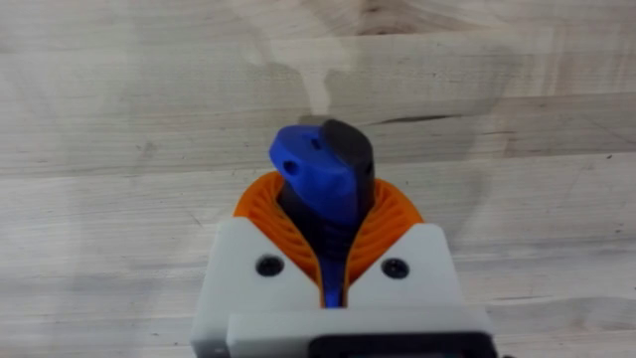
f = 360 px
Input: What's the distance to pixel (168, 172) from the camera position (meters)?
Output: 0.280m
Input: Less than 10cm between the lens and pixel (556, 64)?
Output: no
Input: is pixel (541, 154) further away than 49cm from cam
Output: no
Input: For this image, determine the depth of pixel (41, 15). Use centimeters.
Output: 23.6cm
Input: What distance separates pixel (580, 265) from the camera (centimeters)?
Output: 31.7cm
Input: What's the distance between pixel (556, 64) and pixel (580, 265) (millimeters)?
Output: 181mm
